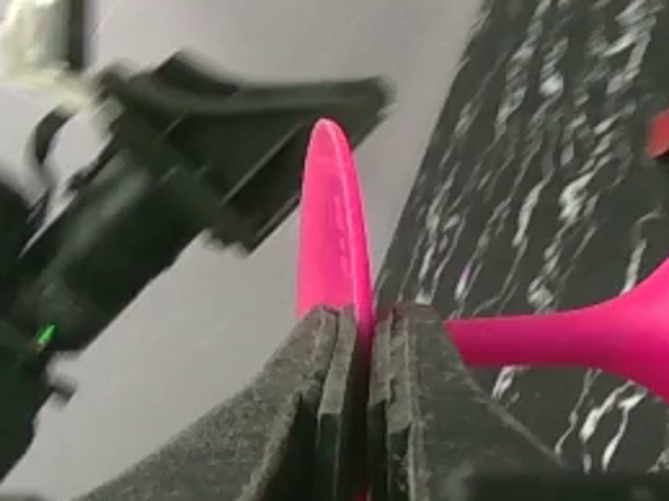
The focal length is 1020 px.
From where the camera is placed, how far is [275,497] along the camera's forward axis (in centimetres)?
8.0

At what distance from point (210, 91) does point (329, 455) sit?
1.412 ft

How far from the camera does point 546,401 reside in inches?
27.11

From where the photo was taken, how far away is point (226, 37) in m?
0.95

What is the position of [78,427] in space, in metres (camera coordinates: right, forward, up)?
(-0.216, 0.894, -0.150)

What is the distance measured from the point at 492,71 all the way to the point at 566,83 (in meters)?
0.14

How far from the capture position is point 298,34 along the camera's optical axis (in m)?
0.98

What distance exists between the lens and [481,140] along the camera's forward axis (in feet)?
3.01

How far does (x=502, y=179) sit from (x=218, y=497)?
0.80 metres

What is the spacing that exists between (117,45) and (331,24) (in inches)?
8.43

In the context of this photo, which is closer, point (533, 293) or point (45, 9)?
point (45, 9)

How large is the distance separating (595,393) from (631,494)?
2.112 ft

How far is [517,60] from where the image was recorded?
92.3cm

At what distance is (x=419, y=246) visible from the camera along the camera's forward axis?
0.93 metres

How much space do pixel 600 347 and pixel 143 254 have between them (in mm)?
350

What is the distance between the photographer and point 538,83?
34.38 inches

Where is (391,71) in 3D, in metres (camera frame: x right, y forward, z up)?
(0.059, 1.028, 0.183)

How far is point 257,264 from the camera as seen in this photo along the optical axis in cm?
96.4

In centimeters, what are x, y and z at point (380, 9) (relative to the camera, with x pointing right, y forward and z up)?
(4.8, 102.3, 24.5)
